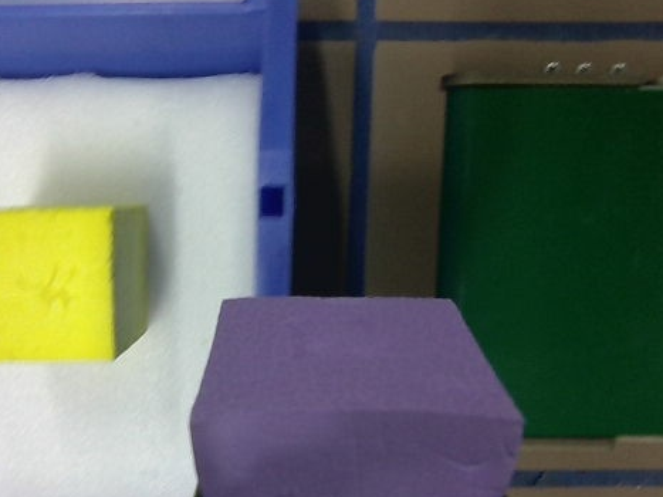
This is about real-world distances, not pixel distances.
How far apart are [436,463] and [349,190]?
0.245m

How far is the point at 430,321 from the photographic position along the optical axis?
152mm

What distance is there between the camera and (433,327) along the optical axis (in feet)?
0.493

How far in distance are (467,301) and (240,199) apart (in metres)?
0.118

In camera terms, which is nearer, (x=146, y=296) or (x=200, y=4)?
(x=200, y=4)

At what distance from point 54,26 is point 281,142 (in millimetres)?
134

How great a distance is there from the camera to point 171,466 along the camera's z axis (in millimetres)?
331

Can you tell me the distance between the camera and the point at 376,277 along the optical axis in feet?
1.180

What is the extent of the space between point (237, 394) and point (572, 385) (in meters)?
0.214

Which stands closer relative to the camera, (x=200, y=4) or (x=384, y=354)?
(x=384, y=354)

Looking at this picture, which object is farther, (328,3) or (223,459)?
(328,3)

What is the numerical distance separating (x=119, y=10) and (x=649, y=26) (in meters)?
0.266

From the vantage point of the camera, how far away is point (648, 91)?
28.4cm

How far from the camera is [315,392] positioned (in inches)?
4.85

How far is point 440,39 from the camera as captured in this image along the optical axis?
0.348 meters

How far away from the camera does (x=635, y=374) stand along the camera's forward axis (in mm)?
294

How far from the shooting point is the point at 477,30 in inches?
13.73

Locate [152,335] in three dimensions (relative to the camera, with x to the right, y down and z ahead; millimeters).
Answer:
(-90, 44, 326)

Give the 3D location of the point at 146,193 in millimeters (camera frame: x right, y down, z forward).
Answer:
(-91, -27, 319)

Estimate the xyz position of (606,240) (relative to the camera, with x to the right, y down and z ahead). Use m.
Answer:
(0.118, -0.003, 0.289)

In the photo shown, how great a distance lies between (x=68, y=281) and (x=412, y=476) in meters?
0.187

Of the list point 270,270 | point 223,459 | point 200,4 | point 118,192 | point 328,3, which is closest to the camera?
point 223,459

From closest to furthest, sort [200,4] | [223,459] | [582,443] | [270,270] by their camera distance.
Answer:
1. [223,459]
2. [270,270]
3. [200,4]
4. [582,443]
